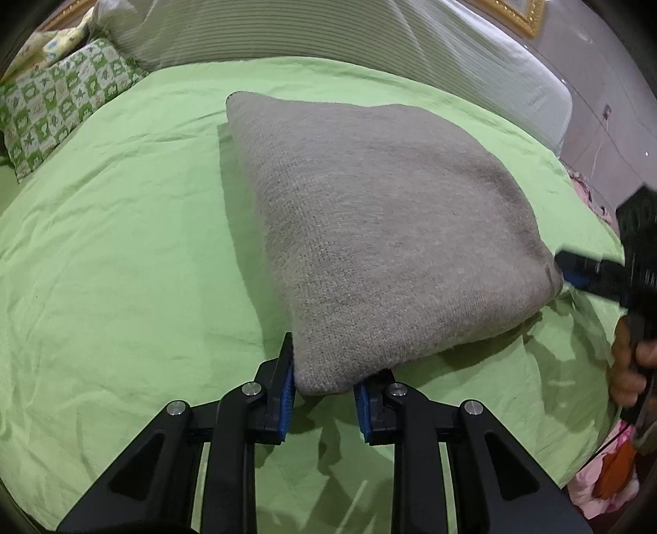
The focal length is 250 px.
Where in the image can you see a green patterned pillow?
[61,107]

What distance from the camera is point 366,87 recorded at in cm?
39.4

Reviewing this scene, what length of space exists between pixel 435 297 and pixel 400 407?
0.155ft

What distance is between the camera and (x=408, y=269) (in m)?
0.10

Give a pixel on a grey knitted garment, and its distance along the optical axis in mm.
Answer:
(369, 222), 111 mm

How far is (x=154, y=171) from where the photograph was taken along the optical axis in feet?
0.64

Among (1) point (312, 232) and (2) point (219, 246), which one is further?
(2) point (219, 246)

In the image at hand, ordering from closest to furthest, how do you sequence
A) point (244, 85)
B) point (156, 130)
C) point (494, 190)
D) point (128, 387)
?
point (128, 387) → point (494, 190) → point (156, 130) → point (244, 85)

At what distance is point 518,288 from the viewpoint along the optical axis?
0.12m

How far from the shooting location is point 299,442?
101mm

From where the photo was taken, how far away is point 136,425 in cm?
8.4

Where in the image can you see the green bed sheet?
(102, 255)

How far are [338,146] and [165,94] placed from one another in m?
0.38

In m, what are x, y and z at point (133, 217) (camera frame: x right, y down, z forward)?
(-0.155, -0.046, 0.159)

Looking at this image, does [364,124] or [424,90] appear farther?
[424,90]

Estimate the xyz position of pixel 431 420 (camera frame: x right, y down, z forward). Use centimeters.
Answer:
(3.1, 4.3, 6.1)

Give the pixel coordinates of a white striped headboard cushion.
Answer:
(287,29)

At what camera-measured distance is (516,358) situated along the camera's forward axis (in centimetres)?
14.7

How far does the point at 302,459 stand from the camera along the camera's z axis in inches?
3.80

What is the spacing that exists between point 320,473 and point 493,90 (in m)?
0.81

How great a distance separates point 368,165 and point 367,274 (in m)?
0.07
